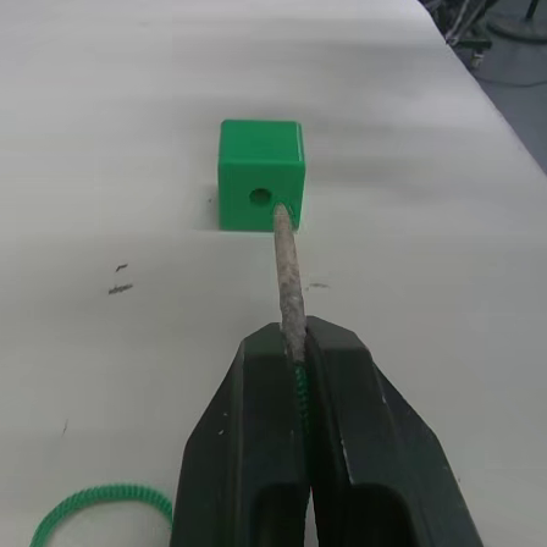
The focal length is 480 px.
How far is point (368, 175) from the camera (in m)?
0.199
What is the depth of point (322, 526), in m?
0.067
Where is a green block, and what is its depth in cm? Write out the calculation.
Pixel: (263, 152)
Edges: (261, 121), (261, 230)
Span in pixels = 230 − 121 = 109 px
True span ≈ 3.8 cm
Distance from the camera = focal length × true span ÷ span in pixels = 480 × 3.8 ÷ 109 = 16.7 cm
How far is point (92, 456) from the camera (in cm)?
11.1
